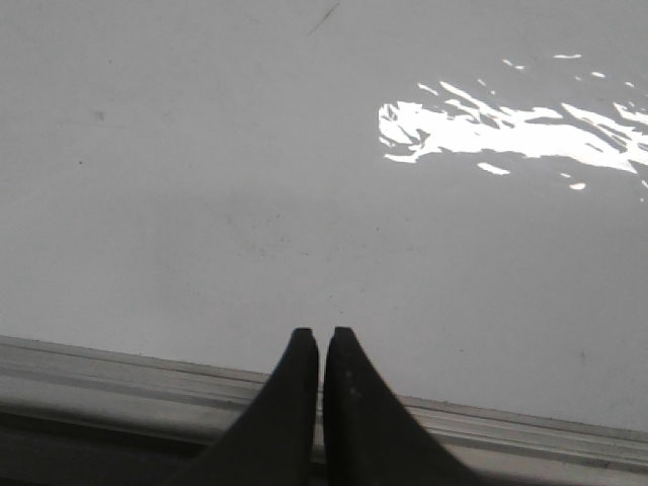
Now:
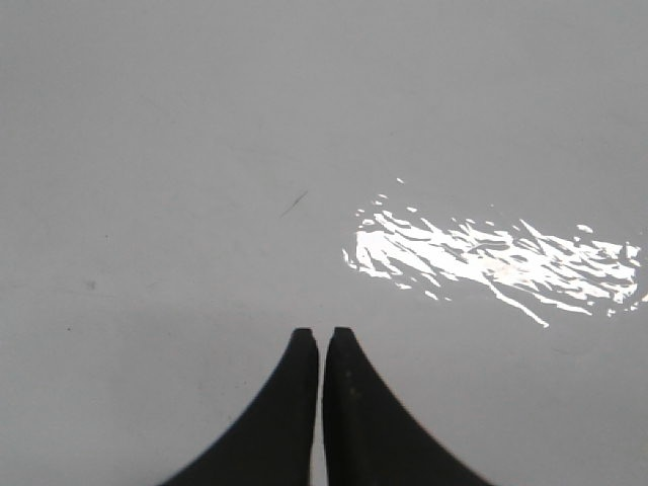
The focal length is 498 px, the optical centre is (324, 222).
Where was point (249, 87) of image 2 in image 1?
out of view
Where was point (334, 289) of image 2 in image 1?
[374, 117]
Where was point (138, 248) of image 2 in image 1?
[148, 76]
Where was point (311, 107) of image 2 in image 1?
out of view
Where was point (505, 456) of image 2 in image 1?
[568, 290]
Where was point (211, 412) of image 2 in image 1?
[242, 249]
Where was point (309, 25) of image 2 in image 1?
out of view
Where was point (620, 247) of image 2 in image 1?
out of view
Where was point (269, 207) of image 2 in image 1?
[295, 23]
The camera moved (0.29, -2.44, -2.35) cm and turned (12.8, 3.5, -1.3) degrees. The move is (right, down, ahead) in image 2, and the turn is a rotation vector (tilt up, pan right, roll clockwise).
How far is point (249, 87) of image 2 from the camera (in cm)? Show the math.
Same point in image 1: out of view, so can't triangulate
Estimated depth ≈ 25.0 cm
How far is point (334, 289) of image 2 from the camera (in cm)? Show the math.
Same point in image 1: (374, 117)
Lens distortion: small
Corrected for the turn = (374, 117) rotated by (-12.8, -3.5, 1.3) degrees = (344, 231)
Disparity in y = 231 − 289 = -58 px
Pixels from centre = 231 − 222 = 9 px
Depth = (focal length × move down − pixels from centre × move ahead) / disparity = (498 × (-2.44) − 9 × (-2.35)) / (-58) = (-1215.12 − (-21.15)) / (-58) = -1193.97 / (-58) = 20.6 cm
